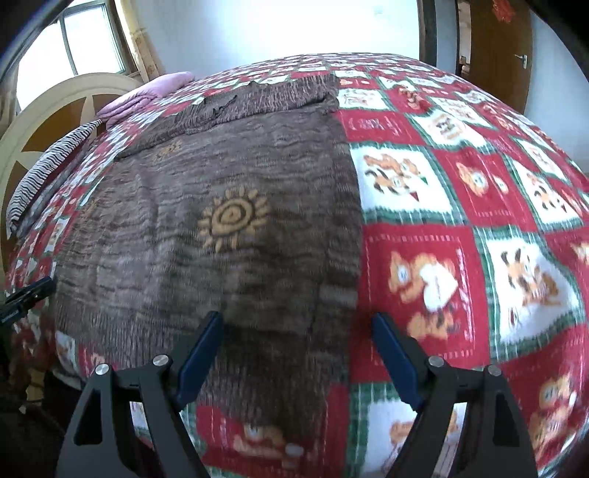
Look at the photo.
Can you measure pixel [313, 111] to pixel [329, 403]?
1) 11in
2) 6in
=> 1
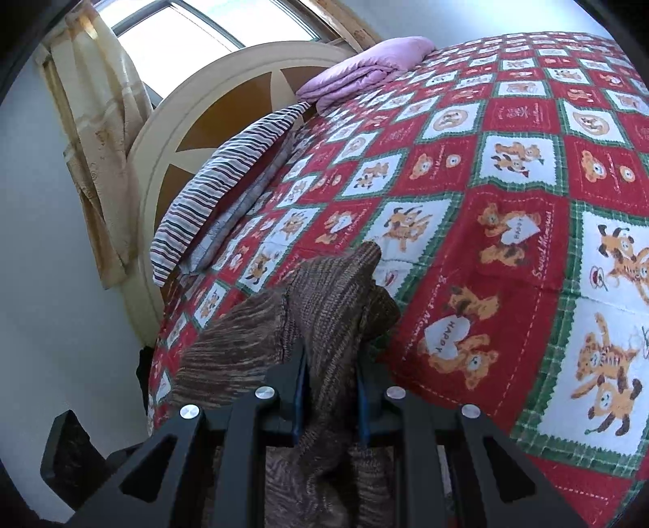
Can you measure pixel [400, 137] to pixel [242, 293]?
1) 8in
2) 12in
=> 2
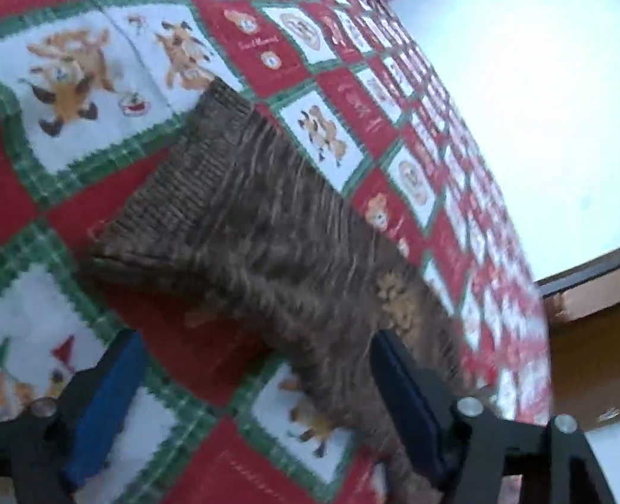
Can you measure pixel [117, 103] to pixel [21, 263]? No need to be exact.
=> 3in
